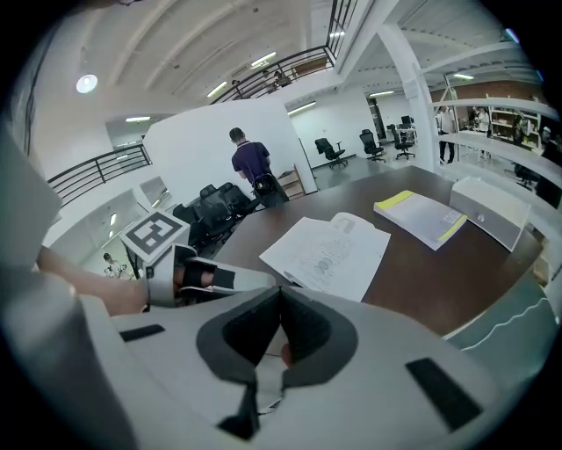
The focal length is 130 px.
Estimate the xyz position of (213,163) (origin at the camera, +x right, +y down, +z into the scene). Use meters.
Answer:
(-1.503, -1.342, 2.650)

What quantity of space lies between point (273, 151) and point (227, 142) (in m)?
0.996

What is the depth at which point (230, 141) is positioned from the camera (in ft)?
7.897

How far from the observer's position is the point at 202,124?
222.8 centimetres

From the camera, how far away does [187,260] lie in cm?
12.5

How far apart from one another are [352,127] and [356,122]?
243 millimetres

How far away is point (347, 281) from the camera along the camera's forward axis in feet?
0.844

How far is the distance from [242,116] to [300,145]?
1.292 meters

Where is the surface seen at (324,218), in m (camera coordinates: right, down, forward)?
(0.178, -0.018, 0.526)

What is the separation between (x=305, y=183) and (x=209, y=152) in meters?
2.210

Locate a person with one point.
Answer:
(249,167)

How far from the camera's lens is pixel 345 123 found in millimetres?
3727

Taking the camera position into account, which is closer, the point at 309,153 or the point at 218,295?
the point at 218,295

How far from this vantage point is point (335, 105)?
3472 millimetres

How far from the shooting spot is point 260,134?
7.526ft

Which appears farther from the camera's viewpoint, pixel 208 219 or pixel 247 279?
pixel 208 219

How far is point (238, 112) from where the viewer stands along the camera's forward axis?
2.112 meters

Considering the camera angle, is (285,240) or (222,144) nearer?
(285,240)
